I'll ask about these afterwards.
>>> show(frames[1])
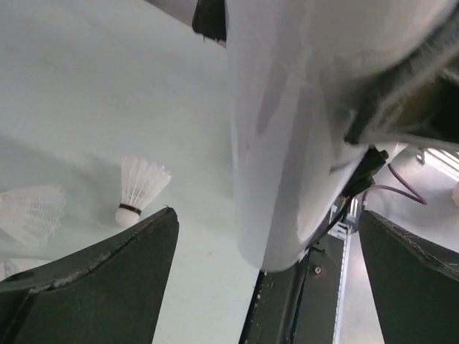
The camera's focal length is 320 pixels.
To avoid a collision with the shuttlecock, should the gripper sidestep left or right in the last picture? right
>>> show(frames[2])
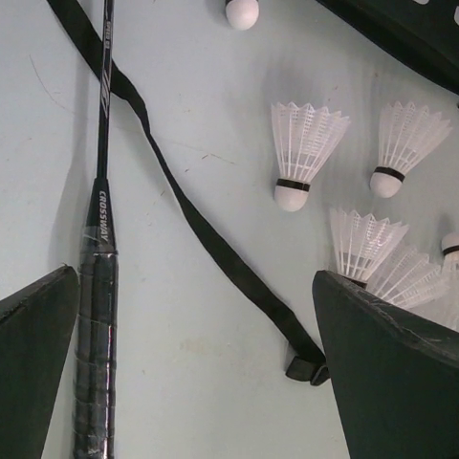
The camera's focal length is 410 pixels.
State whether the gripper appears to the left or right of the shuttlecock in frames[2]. left
